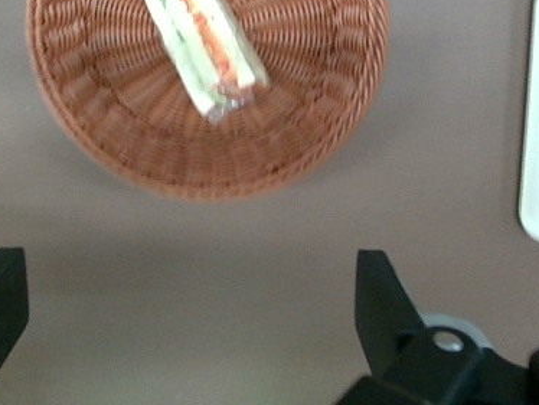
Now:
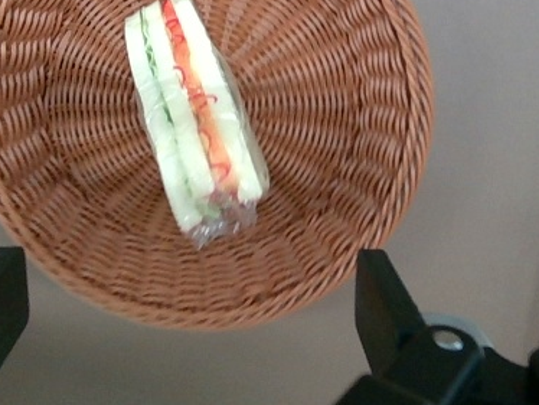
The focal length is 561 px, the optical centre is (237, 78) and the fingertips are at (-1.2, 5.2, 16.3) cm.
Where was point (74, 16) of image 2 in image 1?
out of view
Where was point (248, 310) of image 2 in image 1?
[269, 178]
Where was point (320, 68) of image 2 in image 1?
out of view
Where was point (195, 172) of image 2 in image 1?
[204, 71]
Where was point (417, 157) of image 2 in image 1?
[379, 41]
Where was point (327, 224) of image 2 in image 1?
[321, 105]
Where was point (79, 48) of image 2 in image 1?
[107, 0]
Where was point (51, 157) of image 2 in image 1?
[101, 88]
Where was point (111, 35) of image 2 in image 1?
out of view
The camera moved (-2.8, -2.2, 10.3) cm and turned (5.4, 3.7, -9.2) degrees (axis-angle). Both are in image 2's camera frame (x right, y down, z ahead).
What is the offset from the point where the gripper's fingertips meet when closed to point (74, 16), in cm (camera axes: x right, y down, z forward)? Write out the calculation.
Match in image 1: out of view, so can't triangulate
Depth ~ 38.0 cm
Right of the camera = (x - centre x) * depth / focal length = (74 - 237) * 38.0 / 561 = -11.0 cm
Down from the camera = (y - centre y) * depth / focal length = (16 - 78) * 38.0 / 561 = -4.2 cm
Offset = (right, down, depth) - fingertips = (-11.0, -4.2, 38.0) - (-1.2, 5.2, 16.3) = (-9.8, -9.4, 21.7) cm
Between the fingers? no
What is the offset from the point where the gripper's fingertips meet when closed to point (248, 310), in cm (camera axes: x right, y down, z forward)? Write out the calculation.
Match in image 1: (269, 178)
Lens distortion: small
With the camera's turn undone = (269, 178) rotated by (-5.4, -3.7, 9.2) degrees = (212, 234)
Shift in y = 234 - 310 = -76 px
Pixels from centre = 234 - 78 = 156 px
Depth = (focal length * move down - pixels from centre * move ahead) / shift = (561 * (-2.2) - 156 * 10.3) / (-76) = (-1234.2 - 1606.8) / (-76) = -2841 / (-76) = 37.4 cm
Right of the camera = (x - centre x) * depth / focal length = (248 - 237) * 37.4 / 561 = 0.7 cm
Down from the camera = (y - centre y) * depth / focal length = (310 - 78) * 37.4 / 561 = 15.5 cm
Offset = (right, down, depth) - fingertips = (0.7, 15.5, 37.4) - (-1.2, 5.2, 16.3) = (1.9, 10.3, 21.1) cm
Between the fingers? no
